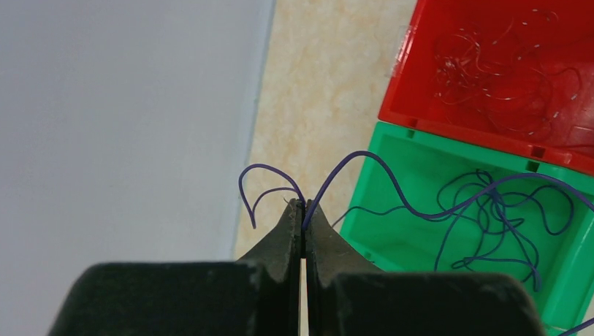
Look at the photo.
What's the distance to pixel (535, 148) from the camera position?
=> 0.201 m.
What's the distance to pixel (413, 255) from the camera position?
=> 0.294 m.
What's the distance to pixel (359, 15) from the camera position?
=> 0.399 m.
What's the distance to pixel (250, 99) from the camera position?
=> 0.532 m.
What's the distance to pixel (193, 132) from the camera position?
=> 0.482 m.
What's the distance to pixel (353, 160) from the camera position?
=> 0.387 m.
